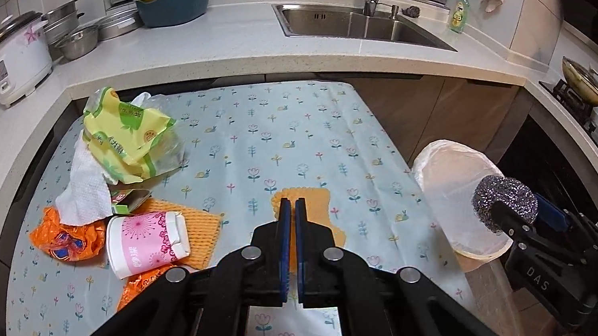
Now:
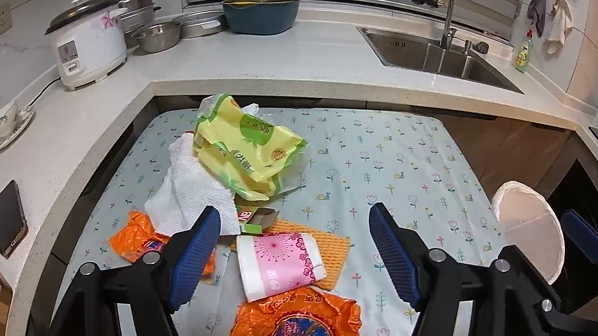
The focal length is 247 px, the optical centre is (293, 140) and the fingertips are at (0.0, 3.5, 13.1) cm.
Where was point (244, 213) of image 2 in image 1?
[119, 196]
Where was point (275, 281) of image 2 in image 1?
[136, 258]
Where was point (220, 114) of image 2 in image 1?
[105, 106]
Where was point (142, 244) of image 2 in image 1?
[55, 236]
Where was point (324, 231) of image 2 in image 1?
[196, 209]
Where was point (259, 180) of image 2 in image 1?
[130, 163]
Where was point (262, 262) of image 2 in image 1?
[125, 240]
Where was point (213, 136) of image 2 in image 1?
[95, 128]
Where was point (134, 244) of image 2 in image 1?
[49, 237]
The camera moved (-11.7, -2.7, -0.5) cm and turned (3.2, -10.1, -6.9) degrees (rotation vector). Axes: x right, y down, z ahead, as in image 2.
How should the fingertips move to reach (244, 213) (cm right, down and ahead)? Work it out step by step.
Same point in image 1: (119, 196)
Lens distortion: too large to triangulate
Depth by eye ≈ 27.8 cm
Right of the camera ≈ -5.7 cm
Down from the camera ≈ 8.6 cm
From the fingertips = (right, down, depth) - fingertips = (-5.7, 8.6, 27.8) - (0.0, 3.5, 13.1) = (-5.7, 5.1, 14.7) cm
Would closing now pinch that exact spot? no
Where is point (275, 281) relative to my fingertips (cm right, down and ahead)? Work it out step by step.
Same point in image 1: (136, 258)
Lens distortion: too large to triangulate
Depth by eye ≈ 21.2 cm
Right of the camera ≈ -1.7 cm
Down from the camera ≈ 13.7 cm
From the fingertips = (right, down, depth) - fingertips = (-1.7, 13.7, 21.2) - (0.0, 3.5, 13.1) = (-1.7, 10.2, 8.1) cm
Would closing now pinch that exact spot? no
